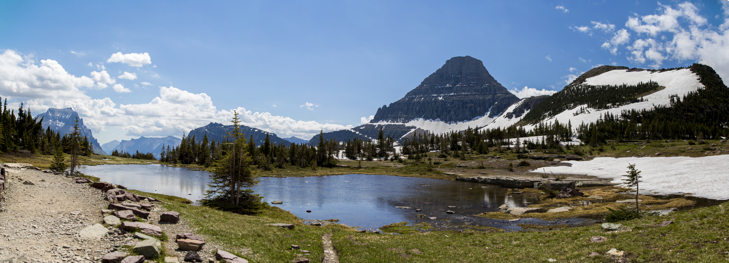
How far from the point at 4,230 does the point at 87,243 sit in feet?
11.6

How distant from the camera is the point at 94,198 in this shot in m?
21.8

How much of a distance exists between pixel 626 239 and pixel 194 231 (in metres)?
26.0

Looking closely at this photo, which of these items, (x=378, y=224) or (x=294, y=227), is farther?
(x=378, y=224)

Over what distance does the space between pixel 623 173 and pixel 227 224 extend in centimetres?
9250

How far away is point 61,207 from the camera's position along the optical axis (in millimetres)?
18562

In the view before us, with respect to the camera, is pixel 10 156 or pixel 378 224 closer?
pixel 378 224

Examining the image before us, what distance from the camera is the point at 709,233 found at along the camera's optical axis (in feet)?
51.4

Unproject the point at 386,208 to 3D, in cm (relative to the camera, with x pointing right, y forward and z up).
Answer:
(355, 4706, -1231)

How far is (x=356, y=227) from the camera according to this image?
3491 cm

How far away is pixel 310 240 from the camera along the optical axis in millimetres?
22156

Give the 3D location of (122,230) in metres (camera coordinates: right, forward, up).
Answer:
(-12.24, 14.96, -4.99)

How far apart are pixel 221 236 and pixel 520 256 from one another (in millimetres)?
18308

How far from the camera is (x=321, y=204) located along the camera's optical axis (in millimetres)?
50062

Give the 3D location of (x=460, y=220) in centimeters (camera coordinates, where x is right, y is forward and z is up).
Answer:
(1217, 3750, -1132)

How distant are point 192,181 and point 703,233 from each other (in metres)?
89.5

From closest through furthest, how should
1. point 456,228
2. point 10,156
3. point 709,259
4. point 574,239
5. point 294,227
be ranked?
1. point 709,259
2. point 574,239
3. point 294,227
4. point 456,228
5. point 10,156

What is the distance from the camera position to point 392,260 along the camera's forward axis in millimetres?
18422

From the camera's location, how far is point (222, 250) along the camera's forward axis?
15922mm

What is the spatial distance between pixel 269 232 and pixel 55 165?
58.1m

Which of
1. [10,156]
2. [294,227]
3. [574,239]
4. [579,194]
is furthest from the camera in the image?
[10,156]

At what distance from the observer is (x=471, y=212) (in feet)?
141
